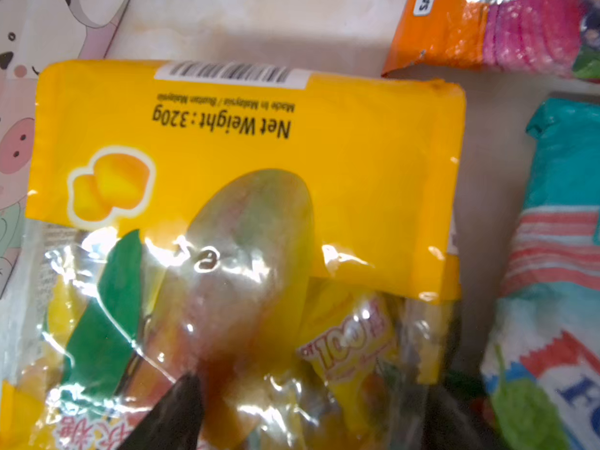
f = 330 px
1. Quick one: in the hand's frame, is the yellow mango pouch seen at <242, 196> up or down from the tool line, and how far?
2.0 in up
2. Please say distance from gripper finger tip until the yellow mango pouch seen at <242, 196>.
about 2.2 in
